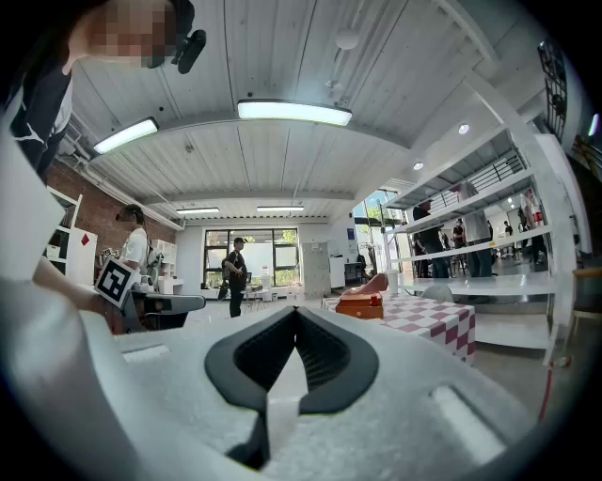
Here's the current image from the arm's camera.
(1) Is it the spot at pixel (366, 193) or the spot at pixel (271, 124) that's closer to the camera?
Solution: Between the spot at pixel (366, 193) and the spot at pixel (271, 124), the one that comes first in depth is the spot at pixel (271, 124).
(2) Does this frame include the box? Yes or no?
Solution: yes
